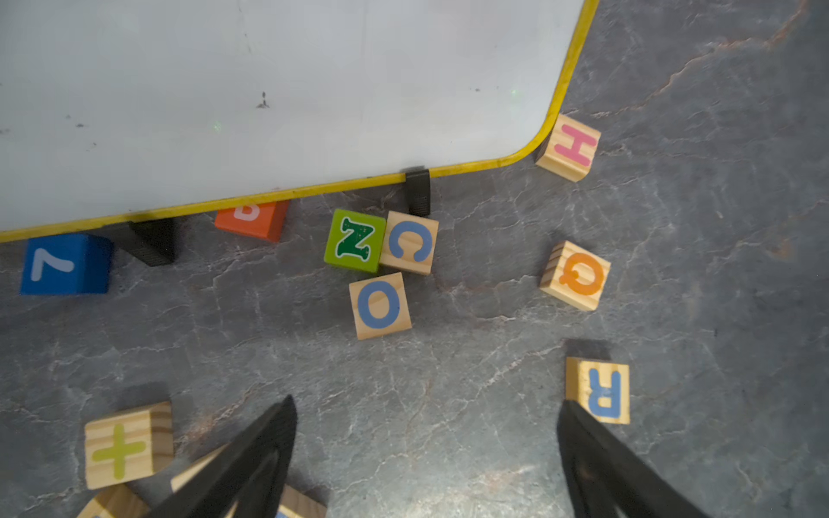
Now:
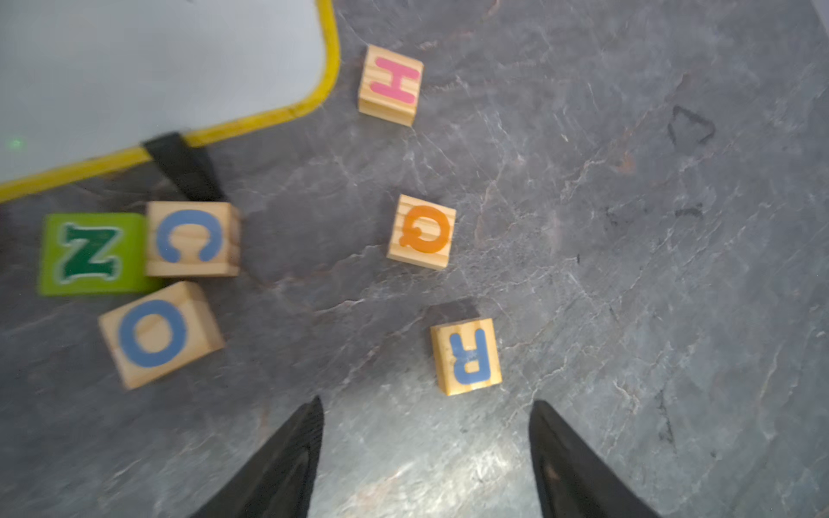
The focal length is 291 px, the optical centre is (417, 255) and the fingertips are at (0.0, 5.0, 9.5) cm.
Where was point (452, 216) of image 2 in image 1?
[606, 268]
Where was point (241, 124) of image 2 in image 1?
[462, 167]
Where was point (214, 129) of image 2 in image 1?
[443, 168]
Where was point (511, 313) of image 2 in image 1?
[641, 365]
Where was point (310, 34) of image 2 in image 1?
[537, 112]
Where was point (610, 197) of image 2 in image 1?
[760, 280]
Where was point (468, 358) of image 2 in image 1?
[602, 393]
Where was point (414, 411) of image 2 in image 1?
[541, 423]
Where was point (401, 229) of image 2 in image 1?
[562, 269]
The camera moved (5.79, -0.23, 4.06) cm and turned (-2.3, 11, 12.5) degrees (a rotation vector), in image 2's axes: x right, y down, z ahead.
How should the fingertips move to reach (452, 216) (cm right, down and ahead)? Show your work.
Match in image 1: (606, 268)
Lens distortion: small
With the camera's turn undone = (606, 268) rotated by (2.3, -11, -12.5) degrees = (533, 224)
Disparity in x = 533 − 452 = 81 px
Pixels from centre = 533 − 417 = 116 px
Depth = (focal length × move right − pixels from centre × move ahead) / disparity = (291 × 5.79 − 116 × 4.06) / 81 = (1684.89 − 470.96) / 81 = 1213.93 / 81 = 15.0 cm
Right of the camera ≈ 1.8 cm
Down from the camera ≈ -1.8 cm
Offset = (right, down, depth) − fingertips = (1.8, -1.8, 15.0) − (0.0, 5.0, 9.5) = (1.8, -6.8, 5.5) cm
If I closed now, would that point be between the fingertips? no
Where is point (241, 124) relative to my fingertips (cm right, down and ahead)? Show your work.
Match in image 1: (462, 167)
Lens distortion: small
With the camera's turn undone = (462, 167) rotated by (2.3, -11, -12.5) degrees = (385, 153)
Disparity in x = 385 − 241 = 144 px
Pixels from centre = 385 − 417 = -32 px
Depth = (focal length × move right − pixels from centre × move ahead) / disparity = (291 × 5.79 − (-32) × 4.06) / 144 = (1684.89 − (-129.92)) / 144 = 1814.81 / 144 = 12.6 cm
Right of the camera ≈ -7.7 cm
Down from the camera ≈ -5.3 cm
Offset = (right, down, depth) − fingertips = (-7.7, -5.3, 12.6) − (0.0, 5.0, 9.5) = (-7.7, -10.3, 3.1) cm
If I closed now, would that point be between the fingertips? no
